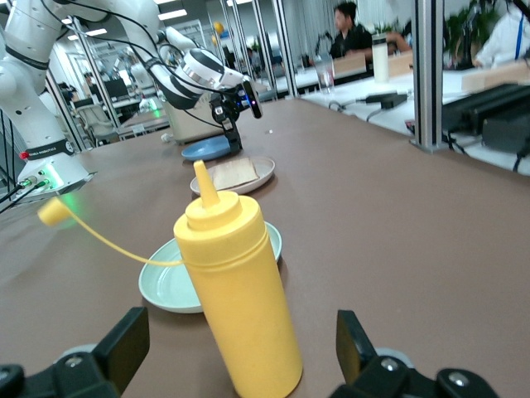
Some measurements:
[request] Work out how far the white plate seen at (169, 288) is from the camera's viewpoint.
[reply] About 416 mm
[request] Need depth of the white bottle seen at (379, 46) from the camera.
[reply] About 1535 mm
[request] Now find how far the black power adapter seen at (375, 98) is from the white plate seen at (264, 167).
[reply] About 666 mm
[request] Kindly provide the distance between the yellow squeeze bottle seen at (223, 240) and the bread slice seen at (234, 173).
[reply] About 572 mm
